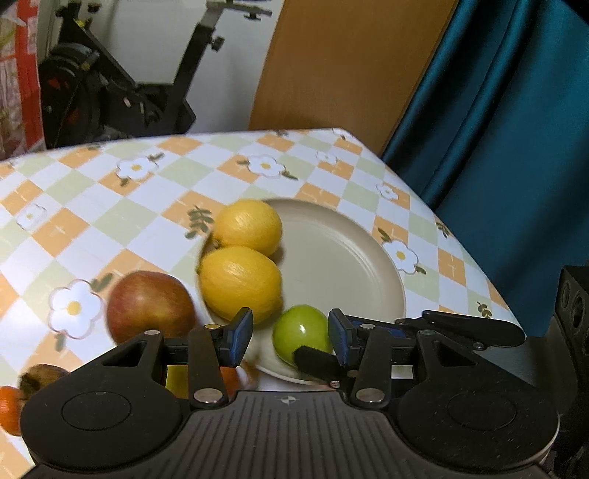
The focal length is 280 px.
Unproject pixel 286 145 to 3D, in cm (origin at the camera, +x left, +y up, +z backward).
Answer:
(0.3, 17.1, -43.5)

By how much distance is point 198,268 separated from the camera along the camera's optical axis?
199 mm

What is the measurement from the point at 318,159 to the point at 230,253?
11.57 inches

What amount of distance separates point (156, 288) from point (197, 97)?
113.3 centimetres

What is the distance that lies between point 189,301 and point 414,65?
575 mm

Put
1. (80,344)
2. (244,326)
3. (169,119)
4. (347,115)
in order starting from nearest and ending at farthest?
1. (244,326)
2. (80,344)
3. (347,115)
4. (169,119)

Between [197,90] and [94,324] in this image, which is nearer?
[94,324]

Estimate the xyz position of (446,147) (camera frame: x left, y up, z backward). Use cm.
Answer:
(-33.7, 21.6, -49.1)

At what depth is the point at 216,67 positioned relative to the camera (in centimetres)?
92.0

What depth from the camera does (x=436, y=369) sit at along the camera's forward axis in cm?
6.5

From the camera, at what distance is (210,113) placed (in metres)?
1.071

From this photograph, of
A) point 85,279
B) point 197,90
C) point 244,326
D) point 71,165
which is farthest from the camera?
point 197,90

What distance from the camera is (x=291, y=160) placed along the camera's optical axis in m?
0.405

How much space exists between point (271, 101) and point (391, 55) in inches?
10.52

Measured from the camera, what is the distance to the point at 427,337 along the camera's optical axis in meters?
0.088

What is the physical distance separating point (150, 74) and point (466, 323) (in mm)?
1316

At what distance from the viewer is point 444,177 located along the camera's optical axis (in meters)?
0.498

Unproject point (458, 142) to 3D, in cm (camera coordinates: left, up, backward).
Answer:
(-34.1, 21.3, -44.7)

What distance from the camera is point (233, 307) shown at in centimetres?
18.2

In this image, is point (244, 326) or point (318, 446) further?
point (244, 326)

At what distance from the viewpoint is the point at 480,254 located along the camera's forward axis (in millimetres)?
408

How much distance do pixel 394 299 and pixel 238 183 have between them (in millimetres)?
226
